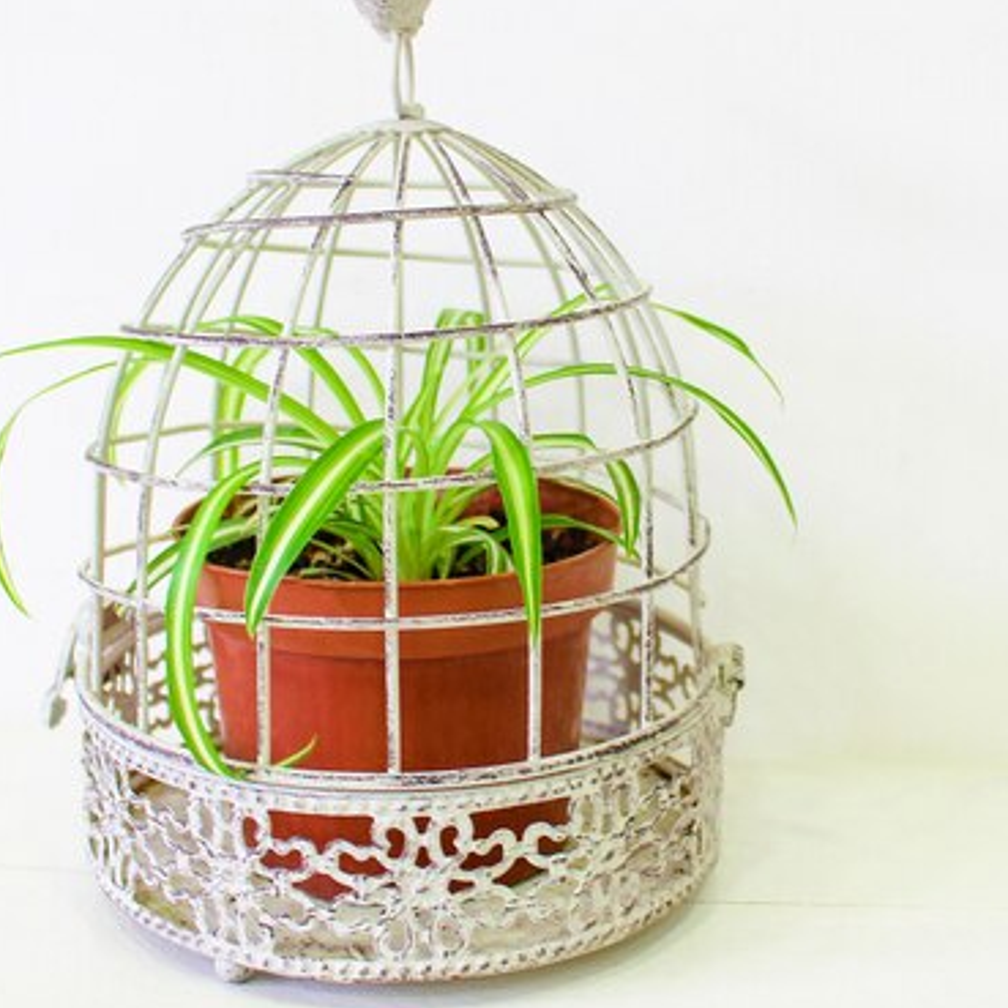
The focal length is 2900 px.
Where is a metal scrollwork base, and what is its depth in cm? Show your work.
Position in the image: (422, 842)
Endpoints: (99, 880), (717, 809)
Size in the image = sqrt((717 - 99)^2 + (880 - 809)^2) = 622 px
Physical size: about 18.2 cm
Distance from the camera = focal length * physical size / size in the image = 2900 * 18.2 / 622 = 84.9 cm
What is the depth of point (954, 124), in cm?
98.9
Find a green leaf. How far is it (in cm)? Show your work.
Position in the image: (187, 621)
Endpoints: (195, 760), (211, 487)
Size in the image = sqrt((211 - 195)^2 + (760 - 487)^2) = 273 px
Physical size: about 7.6 cm
Distance from the camera = focal length * physical size / size in the image = 2900 * 7.6 / 273 = 80.7 cm
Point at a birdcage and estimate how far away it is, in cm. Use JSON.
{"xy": [413, 656], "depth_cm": 84.7}
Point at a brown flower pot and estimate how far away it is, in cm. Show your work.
Position in the image: (435, 678)
Endpoints: (222, 733), (588, 629)
Size in the image = sqrt((588 - 222)^2 + (733 - 629)^2) = 380 px
Physical size: about 11.2 cm
Distance from the camera = focal length * physical size / size in the image = 2900 * 11.2 / 380 = 85.5 cm
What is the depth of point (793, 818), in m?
0.981
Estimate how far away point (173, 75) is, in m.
0.995
